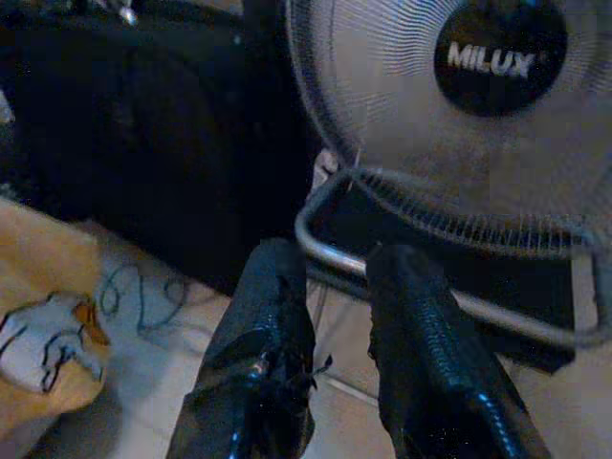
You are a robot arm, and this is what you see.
Which has the lower depth value, the point at (401, 189) or the point at (544, 166)?
Answer:
The point at (544, 166)
What distance separates the fan at pixel (458, 124) from the camera?
Answer:
Around 38.4 cm
